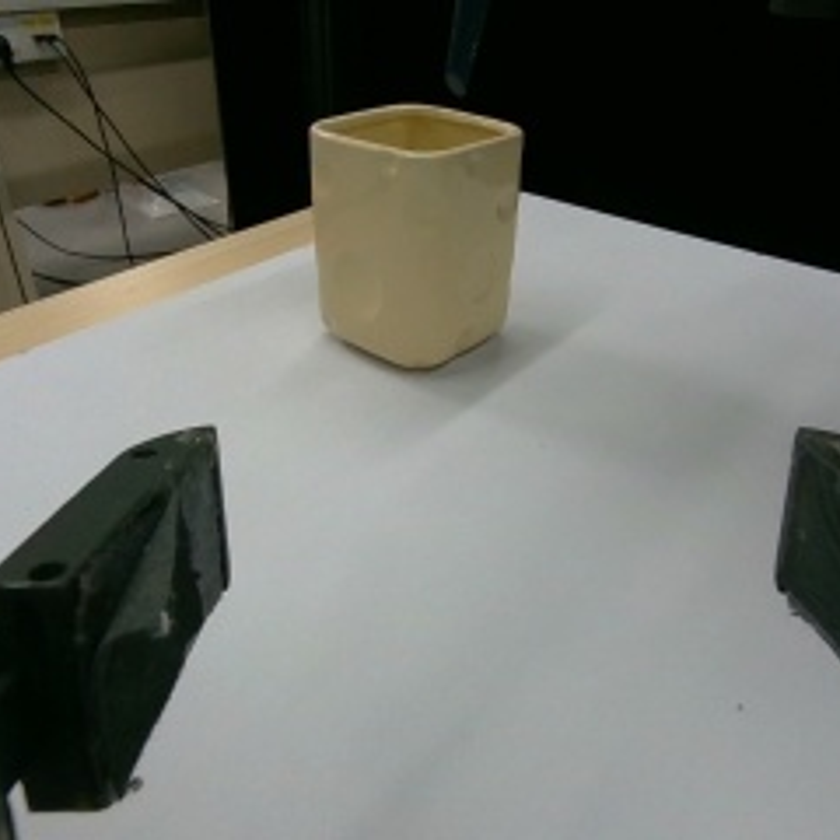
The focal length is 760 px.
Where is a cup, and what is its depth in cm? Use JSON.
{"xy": [414, 232], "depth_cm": 34.3}
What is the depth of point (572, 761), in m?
0.22
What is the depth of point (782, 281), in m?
0.52
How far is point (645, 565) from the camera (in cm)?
28.3
